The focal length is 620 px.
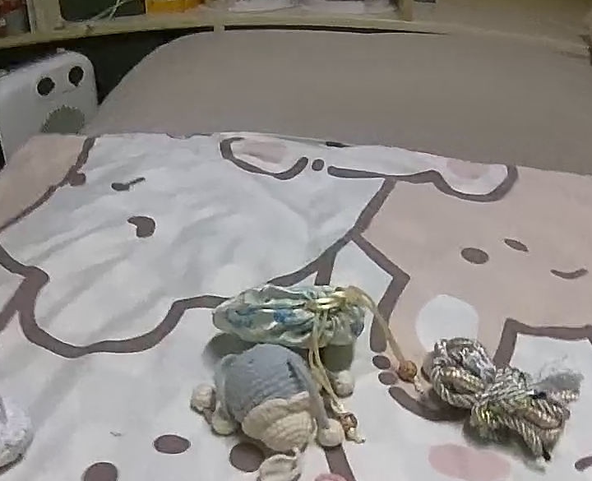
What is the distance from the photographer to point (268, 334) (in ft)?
1.109

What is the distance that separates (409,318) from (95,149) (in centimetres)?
38.5

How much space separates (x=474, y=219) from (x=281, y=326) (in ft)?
0.907

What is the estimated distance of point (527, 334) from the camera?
1.368ft

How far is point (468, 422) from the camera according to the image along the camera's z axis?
0.354 meters

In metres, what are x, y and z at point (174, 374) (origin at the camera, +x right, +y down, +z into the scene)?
(-0.076, 0.083, 0.372)

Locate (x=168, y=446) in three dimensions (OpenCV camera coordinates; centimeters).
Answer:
(-7.2, 11.4, 32.6)

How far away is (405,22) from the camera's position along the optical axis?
107.8cm

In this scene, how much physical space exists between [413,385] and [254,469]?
11.8cm

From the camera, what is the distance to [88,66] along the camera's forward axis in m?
1.098

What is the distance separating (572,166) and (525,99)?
196 millimetres

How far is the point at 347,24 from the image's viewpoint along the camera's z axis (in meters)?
1.088

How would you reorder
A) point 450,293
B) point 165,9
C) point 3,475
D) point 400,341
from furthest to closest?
1. point 165,9
2. point 450,293
3. point 400,341
4. point 3,475

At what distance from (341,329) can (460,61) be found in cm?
75.5

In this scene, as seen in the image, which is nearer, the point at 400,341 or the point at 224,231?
the point at 400,341

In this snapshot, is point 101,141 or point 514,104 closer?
point 101,141

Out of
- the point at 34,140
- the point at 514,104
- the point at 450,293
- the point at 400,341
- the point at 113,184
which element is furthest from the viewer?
the point at 514,104

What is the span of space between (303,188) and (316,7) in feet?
2.245

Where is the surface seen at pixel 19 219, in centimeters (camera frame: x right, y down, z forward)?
(-24.9, -2.7, 52.0)

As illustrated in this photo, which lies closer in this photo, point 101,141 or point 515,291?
point 515,291

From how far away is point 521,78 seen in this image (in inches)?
36.46

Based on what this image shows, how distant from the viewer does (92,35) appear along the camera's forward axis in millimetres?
1130

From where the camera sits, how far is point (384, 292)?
1.467 ft
